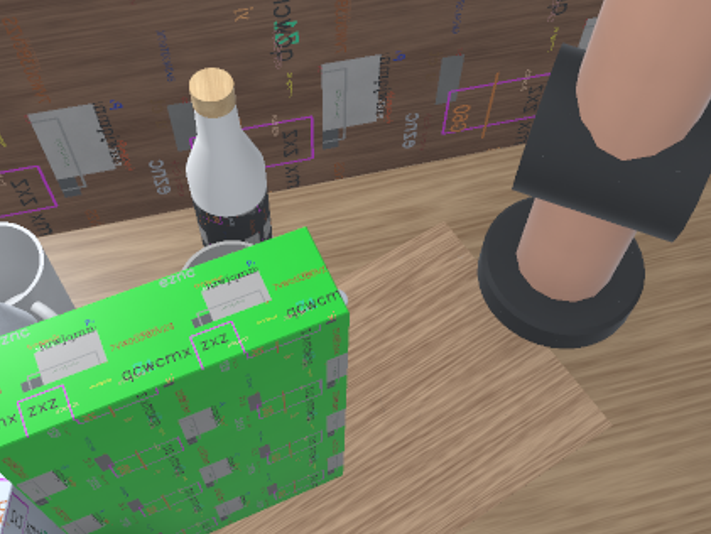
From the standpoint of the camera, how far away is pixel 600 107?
1.841ft

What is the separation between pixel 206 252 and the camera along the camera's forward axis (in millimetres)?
696

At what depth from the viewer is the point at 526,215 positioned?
2.604 ft

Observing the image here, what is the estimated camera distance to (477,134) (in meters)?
1.30

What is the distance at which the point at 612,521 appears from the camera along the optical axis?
27.25 inches

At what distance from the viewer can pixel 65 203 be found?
119.7 cm

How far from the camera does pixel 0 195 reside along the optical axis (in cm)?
115.0

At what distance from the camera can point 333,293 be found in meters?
0.47

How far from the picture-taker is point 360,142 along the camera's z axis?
49.02 inches
